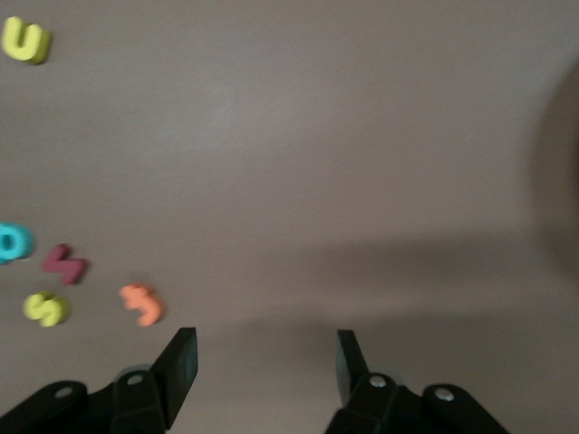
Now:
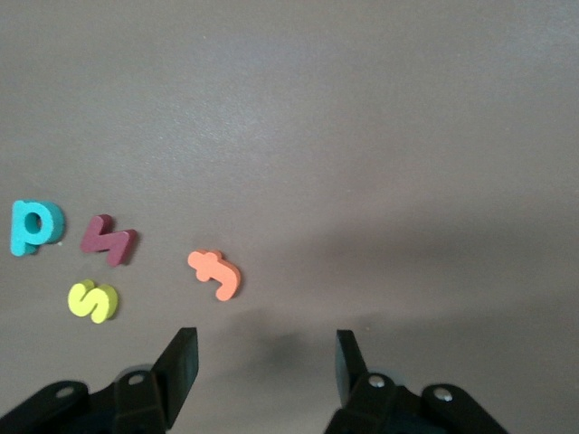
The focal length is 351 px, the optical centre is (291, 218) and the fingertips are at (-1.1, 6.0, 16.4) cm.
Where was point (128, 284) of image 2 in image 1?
[75, 300]
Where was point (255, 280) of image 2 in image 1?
[178, 310]
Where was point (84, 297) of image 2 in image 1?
[41, 305]
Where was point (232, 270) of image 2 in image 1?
[157, 303]
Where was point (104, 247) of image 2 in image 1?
[61, 269]
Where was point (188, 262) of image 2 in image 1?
[121, 294]
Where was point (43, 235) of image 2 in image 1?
[13, 254]
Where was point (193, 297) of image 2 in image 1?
[123, 318]
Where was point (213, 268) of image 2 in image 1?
[141, 300]
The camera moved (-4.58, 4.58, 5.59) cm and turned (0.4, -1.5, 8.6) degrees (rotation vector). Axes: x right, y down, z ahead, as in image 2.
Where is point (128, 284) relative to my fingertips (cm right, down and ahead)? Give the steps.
Match in image 1: (75, 300)
Lens distortion: small
With the camera's turn undone = (75, 300) rotated by (-0.4, 1.5, -8.6) degrees = (102, 332)
Disparity in y = 332 - 284 = 48 px
Pixels from centre = 332 - 218 = 114 px
Depth = (focal length * move down - pixels from centre * move ahead) / disparity = (351 * 4.58 - 114 * 5.59) / 48 = (1607.58 - 637.26) / 48 = 970.32 / 48 = 20.2 cm
Right of the camera = (x - centre x) * depth / focal length = (128 - 291) * 20.2 / 351 = -9.4 cm
Down from the camera = (y - centre y) * depth / focal length = (284 - 218) * 20.2 / 351 = 3.8 cm
From the fingertips = (right, down, depth) - fingertips = (-9.4, 3.8, 20.2) - (-1.1, 6.0, 16.4) = (-8.3, -2.2, 3.8) cm
Between the fingers? no
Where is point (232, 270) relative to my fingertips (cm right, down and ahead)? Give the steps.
Match in image 1: (157, 303)
Lens distortion: small
With the camera's turn undone = (157, 303) rotated by (-0.4, 1.5, -8.6) degrees = (181, 323)
Disparity in y = 323 - 270 = 53 px
Pixels from centre = 323 - 218 = 105 px
Depth = (focal length * move down - pixels from centre * move ahead) / disparity = (351 * 4.58 - 105 * 5.59) / 53 = (1607.58 - 586.95) / 53 = 1020.63 / 53 = 19.3 cm
Right of the camera = (x - centre x) * depth / focal length = (232 - 291) * 19.3 / 351 = -3.2 cm
Down from the camera = (y - centre y) * depth / focal length = (270 - 218) * 19.3 / 351 = 2.9 cm
From the fingertips = (right, down, depth) - fingertips = (-3.2, 2.9, 19.3) - (-1.1, 6.0, 16.4) = (-2.1, -3.1, 2.9) cm
Between the fingers? no
